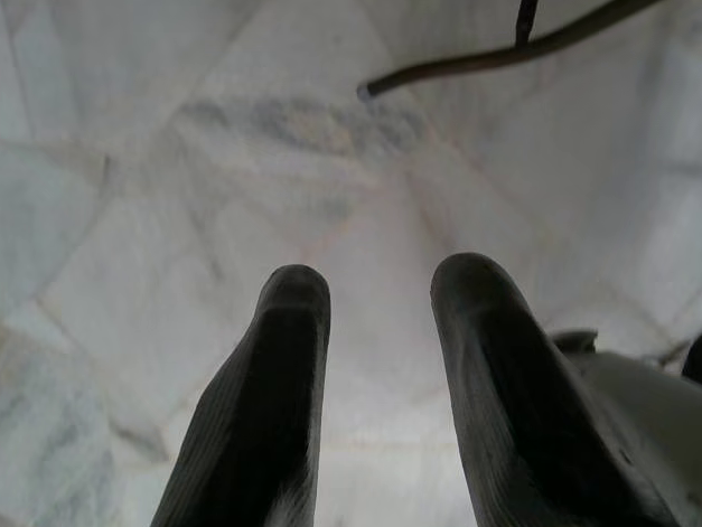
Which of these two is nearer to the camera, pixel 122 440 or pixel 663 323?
pixel 663 323

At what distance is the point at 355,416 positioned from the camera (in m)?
0.664

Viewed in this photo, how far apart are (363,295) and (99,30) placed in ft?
2.209

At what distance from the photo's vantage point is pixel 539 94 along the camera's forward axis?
2.050 feet

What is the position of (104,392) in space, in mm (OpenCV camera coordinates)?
(-410, 214, 755)

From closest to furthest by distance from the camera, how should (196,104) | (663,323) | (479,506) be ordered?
(479,506) < (663,323) < (196,104)

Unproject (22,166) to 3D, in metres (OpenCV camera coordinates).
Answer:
(-0.595, -0.177, 0.821)

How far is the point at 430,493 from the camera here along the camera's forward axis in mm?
647

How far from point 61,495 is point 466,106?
907mm

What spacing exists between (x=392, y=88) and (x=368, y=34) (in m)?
0.092

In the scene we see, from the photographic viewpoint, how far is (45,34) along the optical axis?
0.828 meters

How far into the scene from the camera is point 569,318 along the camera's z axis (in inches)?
24.34

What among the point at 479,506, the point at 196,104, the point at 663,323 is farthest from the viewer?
the point at 196,104

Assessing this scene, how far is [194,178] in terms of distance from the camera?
28.43 inches

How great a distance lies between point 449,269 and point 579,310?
59.4 cm

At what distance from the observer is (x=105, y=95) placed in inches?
31.12

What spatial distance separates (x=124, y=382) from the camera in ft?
2.448

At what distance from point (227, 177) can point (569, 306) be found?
1.745ft

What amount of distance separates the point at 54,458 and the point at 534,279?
32.76 inches

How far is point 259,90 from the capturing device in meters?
0.703

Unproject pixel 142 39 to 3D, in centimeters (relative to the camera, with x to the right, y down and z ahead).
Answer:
(-36.1, -38.8, 78.4)

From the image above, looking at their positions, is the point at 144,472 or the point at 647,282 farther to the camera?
the point at 144,472
